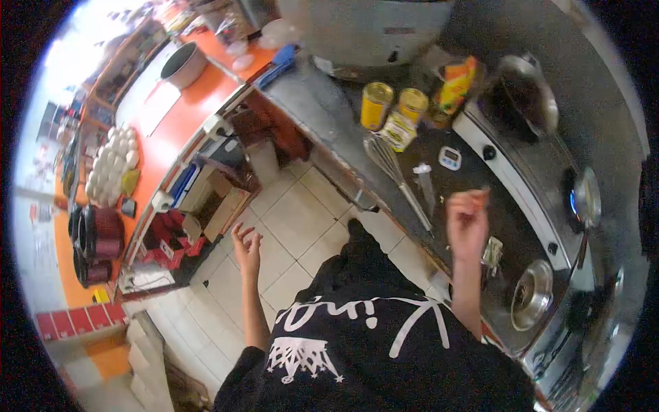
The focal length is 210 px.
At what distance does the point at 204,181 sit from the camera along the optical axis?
44.38 inches

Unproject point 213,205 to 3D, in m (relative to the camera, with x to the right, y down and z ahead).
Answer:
(-0.759, -0.011, 1.176)

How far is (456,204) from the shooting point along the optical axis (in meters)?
0.310

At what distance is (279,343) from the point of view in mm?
209

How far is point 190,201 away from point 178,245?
1.181 feet

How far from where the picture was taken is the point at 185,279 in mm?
1431

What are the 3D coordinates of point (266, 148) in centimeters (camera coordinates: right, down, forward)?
(-43.0, -37.0, 124.9)

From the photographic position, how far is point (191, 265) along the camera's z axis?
134.8cm

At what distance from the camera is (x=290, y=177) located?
1387mm

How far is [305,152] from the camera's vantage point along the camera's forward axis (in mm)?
1318

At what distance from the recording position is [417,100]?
16.99 inches

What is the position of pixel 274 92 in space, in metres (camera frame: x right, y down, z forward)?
(-0.223, -0.432, 0.683)

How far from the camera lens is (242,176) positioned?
1.197 m
